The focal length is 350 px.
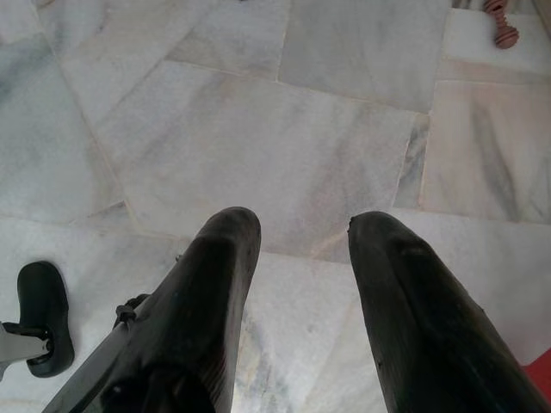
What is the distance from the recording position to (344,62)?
69.7 centimetres

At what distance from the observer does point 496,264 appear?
718mm

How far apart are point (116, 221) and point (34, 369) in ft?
0.909

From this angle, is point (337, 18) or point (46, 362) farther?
point (337, 18)

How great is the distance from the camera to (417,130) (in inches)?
27.81

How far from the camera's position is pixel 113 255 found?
640 millimetres

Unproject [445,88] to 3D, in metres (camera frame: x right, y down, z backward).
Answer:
(0.353, -0.242, -0.718)

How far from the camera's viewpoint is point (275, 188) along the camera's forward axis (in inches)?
26.49

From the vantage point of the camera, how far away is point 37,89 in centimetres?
63.6

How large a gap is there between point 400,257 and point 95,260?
0.674m

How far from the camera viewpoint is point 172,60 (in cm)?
66.2

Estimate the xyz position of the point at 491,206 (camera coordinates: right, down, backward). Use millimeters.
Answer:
(448, 2, -720)

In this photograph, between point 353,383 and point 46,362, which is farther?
point 353,383

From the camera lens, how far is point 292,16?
0.688 m

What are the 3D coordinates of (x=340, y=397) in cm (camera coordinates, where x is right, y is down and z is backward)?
(12.6, 37.3, -67.3)

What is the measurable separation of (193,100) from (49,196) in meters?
0.315

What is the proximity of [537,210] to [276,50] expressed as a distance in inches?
25.06

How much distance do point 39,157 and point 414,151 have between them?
0.715 m

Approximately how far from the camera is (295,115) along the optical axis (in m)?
0.682

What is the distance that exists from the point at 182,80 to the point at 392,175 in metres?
0.448
